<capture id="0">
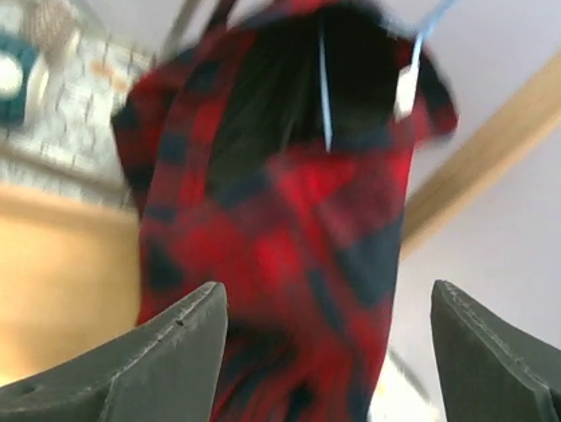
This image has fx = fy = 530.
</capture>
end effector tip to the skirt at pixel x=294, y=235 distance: 0.196 metres.
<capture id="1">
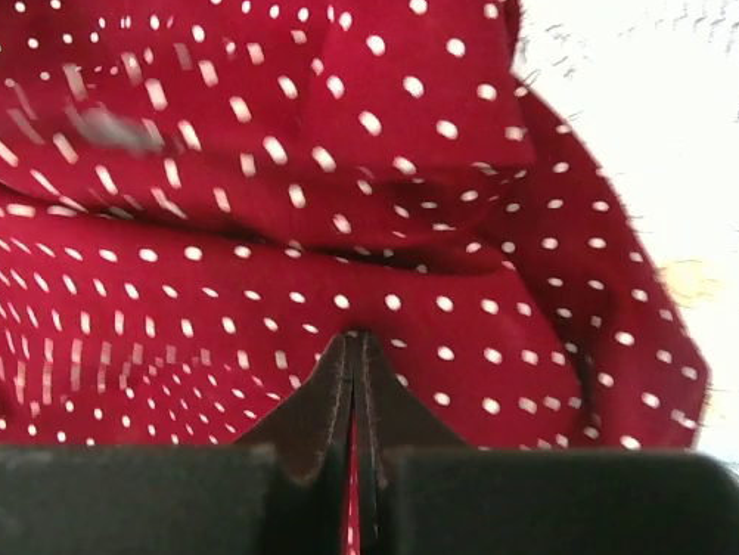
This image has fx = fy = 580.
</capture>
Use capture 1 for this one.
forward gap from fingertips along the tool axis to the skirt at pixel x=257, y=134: 0.061 metres.
